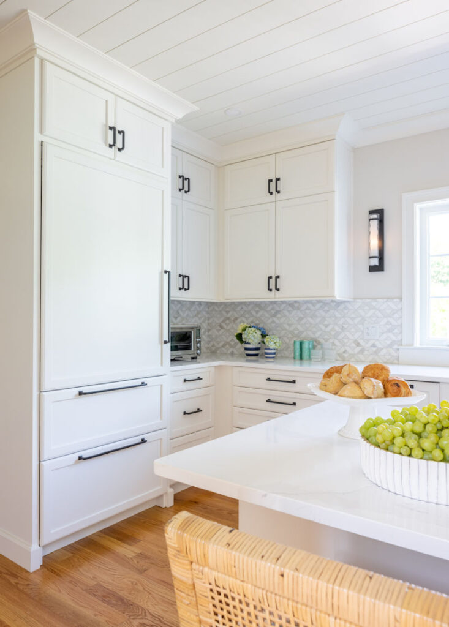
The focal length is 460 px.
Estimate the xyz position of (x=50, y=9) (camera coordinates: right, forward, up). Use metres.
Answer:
(-0.77, 2.02, 1.34)

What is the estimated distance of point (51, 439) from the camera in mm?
2240

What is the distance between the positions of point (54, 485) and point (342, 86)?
274 cm

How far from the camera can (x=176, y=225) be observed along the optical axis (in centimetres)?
345

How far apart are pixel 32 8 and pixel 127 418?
6.81ft

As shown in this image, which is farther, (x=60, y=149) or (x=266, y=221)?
(x=266, y=221)

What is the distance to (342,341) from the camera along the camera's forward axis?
3.56 meters

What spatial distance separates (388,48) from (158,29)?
116 centimetres

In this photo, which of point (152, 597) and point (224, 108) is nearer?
point (152, 597)

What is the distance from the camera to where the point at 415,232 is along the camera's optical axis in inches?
129

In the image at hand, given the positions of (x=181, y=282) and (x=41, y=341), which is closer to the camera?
(x=41, y=341)

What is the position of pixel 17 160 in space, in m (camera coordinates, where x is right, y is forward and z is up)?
(-1.02, 2.27, 0.76)

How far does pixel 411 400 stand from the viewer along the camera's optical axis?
119 centimetres

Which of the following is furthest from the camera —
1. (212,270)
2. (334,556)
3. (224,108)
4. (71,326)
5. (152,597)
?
(212,270)

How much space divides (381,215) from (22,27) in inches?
99.1

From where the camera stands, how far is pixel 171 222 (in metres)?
3.41

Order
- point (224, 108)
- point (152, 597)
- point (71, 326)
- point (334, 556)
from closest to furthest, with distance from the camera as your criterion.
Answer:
point (334, 556) → point (152, 597) → point (71, 326) → point (224, 108)

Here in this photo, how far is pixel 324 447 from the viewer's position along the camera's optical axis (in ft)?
3.91

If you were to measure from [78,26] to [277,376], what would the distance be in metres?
2.35

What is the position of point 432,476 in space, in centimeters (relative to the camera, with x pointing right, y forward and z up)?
(38, 84, -30)

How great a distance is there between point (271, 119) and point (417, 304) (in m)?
1.68

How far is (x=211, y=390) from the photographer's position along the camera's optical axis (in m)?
3.47

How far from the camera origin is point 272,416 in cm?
328
